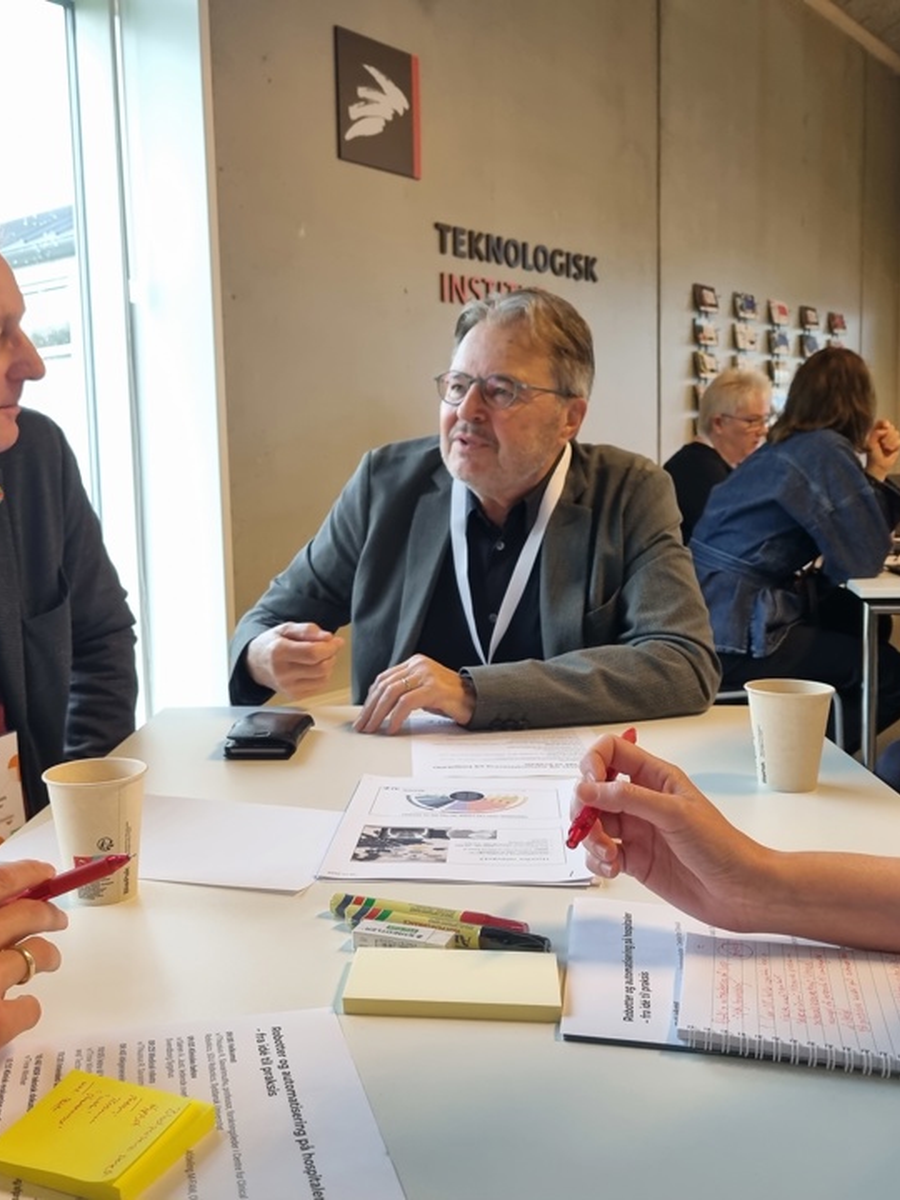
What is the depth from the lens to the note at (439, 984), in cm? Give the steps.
Edge pixels: (344, 980), (562, 989)
Actual size parallel to the image plane ≈ 13.3 cm
Apparent size = √((562 − 344)² + (989 − 980)²) = 218 px
Focal length ≈ 1200 px
Depth = focal length × actual size ÷ apparent size = 1200 × 13.3 ÷ 218 = 73.2 cm
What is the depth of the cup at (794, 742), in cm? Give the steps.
Edge pixels: (789, 679), (789, 793)
Actual size parallel to the image plane ≈ 10.8 cm
Apparent size = 793 − 679 = 114 px
Depth = focal length × actual size ÷ apparent size = 1200 × 10.8 ÷ 114 = 113.7 cm
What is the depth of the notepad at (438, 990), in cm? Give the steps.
Edge pixels: (343, 981), (562, 990)
Actual size parallel to the image plane ≈ 13.3 cm
Apparent size = √((562 − 343)² + (990 − 981)²) = 219 px
Depth = focal length × actual size ÷ apparent size = 1200 × 13.3 ÷ 219 = 72.9 cm
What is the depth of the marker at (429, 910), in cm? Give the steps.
Edge pixels: (329, 904), (524, 922)
Actual size parallel to the image plane ≈ 13.5 cm
Apparent size = √((524 − 329)² + (922 − 904)²) = 196 px
Depth = focal length × actual size ÷ apparent size = 1200 × 13.5 ÷ 196 = 82.7 cm
